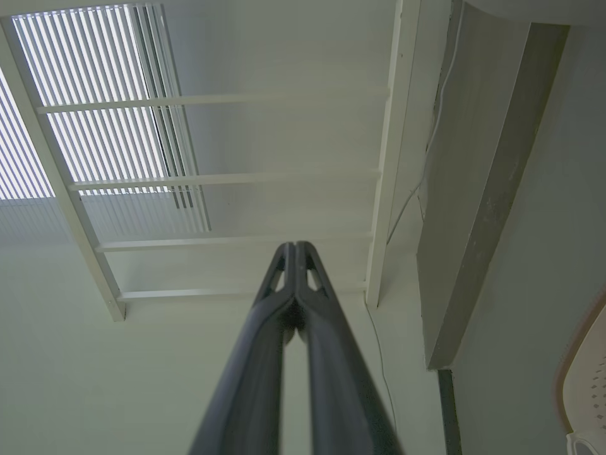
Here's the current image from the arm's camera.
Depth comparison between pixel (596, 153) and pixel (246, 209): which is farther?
Pixel (246, 209).
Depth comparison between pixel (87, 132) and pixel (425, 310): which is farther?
Pixel (425, 310).
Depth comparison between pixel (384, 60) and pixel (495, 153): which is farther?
Pixel (384, 60).
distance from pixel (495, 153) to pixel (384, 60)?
17 inches.
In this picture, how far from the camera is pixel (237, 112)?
35 inches.
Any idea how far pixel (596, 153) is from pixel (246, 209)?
34 inches.
